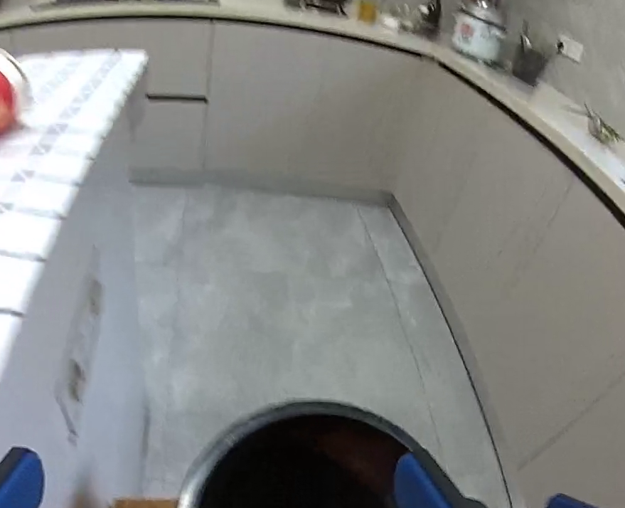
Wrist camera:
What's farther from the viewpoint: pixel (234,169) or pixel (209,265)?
pixel (234,169)

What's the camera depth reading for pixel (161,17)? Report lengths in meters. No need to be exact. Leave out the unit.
1.4

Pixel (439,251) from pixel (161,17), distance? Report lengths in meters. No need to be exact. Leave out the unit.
1.3

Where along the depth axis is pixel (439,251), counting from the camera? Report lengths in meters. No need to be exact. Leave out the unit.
1.6

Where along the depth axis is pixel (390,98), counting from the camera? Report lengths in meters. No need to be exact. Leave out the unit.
1.7

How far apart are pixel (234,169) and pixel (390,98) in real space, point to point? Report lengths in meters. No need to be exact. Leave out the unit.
0.7

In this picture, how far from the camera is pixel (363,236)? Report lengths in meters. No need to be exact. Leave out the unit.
1.8

